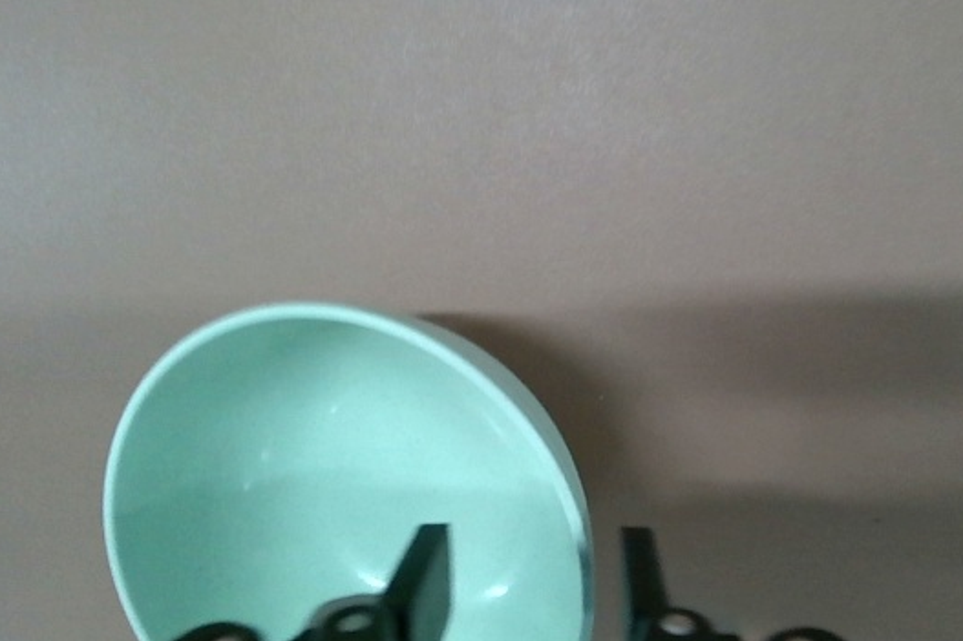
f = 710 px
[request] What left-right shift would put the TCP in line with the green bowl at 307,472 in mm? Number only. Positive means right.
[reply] -72
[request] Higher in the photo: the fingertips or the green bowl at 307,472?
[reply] the green bowl at 307,472
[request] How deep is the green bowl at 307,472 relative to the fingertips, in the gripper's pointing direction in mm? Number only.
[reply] 52
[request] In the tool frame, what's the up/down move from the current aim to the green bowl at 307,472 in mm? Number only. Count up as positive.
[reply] 5
